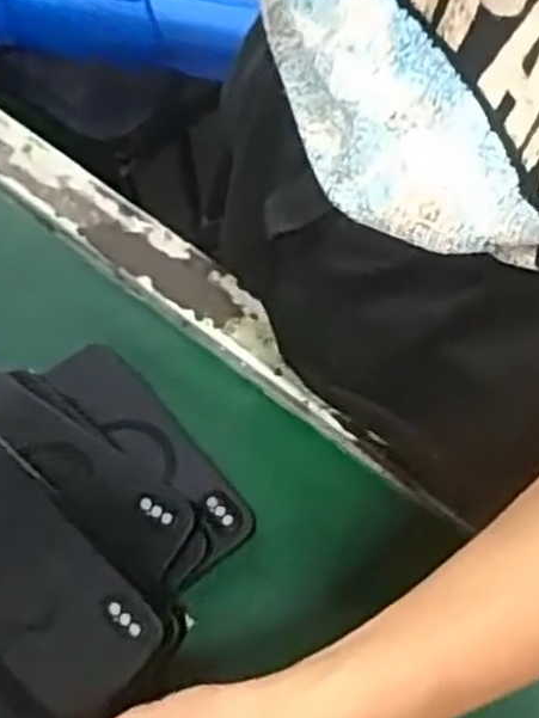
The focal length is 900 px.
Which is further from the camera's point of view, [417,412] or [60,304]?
[60,304]

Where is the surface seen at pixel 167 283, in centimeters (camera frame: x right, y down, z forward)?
(-5.9, -4.4, 54.4)

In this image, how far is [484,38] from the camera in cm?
26.0

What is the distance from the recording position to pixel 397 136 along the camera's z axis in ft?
0.97

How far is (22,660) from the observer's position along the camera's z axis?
1.334 ft

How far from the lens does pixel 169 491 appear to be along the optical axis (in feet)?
1.43

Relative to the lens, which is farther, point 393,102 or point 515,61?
point 393,102

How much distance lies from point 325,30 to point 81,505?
24.5 centimetres

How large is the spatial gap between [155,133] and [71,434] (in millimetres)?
392

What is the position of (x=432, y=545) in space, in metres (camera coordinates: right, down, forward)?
(0.084, 0.096, 0.451)

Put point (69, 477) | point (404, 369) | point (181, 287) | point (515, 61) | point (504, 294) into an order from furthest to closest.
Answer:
point (181, 287) → point (69, 477) → point (404, 369) → point (504, 294) → point (515, 61)

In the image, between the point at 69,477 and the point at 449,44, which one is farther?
the point at 69,477

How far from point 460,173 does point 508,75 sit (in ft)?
0.11

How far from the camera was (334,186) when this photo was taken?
0.32m

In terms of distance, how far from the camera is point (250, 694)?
33.2 centimetres

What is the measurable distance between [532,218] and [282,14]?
0.464 feet

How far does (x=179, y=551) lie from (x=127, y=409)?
0.324ft

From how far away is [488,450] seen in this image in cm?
38.2

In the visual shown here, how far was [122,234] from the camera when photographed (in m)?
0.57

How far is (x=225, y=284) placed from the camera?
0.54m

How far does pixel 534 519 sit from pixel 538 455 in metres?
0.08

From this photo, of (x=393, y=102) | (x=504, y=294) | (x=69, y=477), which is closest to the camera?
(x=393, y=102)

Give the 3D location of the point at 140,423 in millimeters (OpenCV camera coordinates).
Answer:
(-68, 35, 487)
